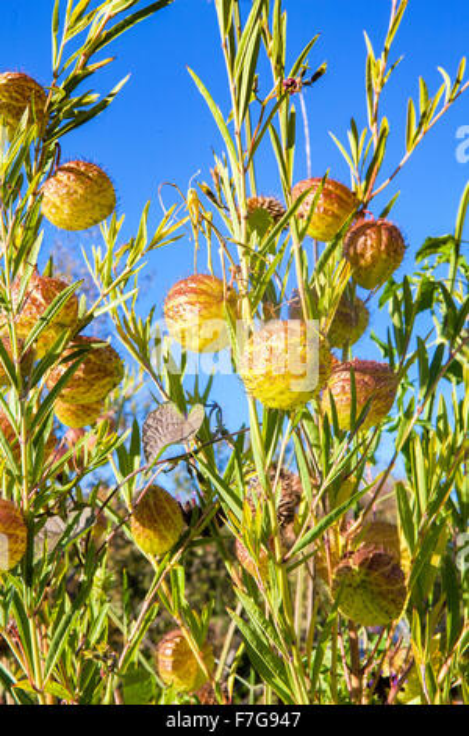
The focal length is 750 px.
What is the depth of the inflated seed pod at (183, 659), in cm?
72.9
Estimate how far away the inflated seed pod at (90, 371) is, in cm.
58.4
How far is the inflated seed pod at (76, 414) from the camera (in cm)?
61.9
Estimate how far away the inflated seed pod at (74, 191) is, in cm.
57.8
